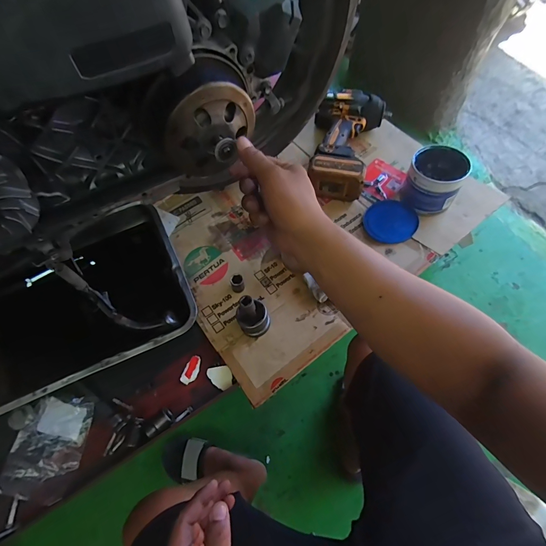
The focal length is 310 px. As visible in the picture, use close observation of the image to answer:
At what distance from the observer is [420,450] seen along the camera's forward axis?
1.630 ft

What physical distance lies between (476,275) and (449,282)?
0.324ft

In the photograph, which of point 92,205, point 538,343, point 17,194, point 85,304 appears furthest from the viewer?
point 538,343

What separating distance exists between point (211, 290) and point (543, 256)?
1235 millimetres

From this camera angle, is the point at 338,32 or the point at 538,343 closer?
the point at 338,32

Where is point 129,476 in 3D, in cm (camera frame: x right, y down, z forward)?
(-40.9, 58.3, 88.3)

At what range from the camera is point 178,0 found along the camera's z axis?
0.712ft

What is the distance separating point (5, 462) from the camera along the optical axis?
1.536ft

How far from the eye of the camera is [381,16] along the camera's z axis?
1349mm

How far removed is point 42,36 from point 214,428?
94.0cm

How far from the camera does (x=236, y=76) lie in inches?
14.18

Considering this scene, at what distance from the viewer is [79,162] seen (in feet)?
1.282

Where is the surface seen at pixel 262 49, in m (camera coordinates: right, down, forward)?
(-0.012, -0.258, 0.357)

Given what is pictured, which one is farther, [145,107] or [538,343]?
[538,343]

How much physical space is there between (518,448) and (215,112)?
413 mm

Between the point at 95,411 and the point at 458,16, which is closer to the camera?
the point at 95,411

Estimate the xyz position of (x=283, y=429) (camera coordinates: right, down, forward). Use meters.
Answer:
(0.033, 0.469, 0.922)

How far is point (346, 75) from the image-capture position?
1.638 m

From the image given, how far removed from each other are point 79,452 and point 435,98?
5.191 feet

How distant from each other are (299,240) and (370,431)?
0.392 m

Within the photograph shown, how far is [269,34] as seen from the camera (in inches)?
13.54

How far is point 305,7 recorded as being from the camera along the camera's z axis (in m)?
0.475

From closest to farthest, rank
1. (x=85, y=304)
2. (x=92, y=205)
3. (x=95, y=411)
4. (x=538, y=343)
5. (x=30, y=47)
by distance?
(x=30, y=47)
(x=92, y=205)
(x=95, y=411)
(x=85, y=304)
(x=538, y=343)
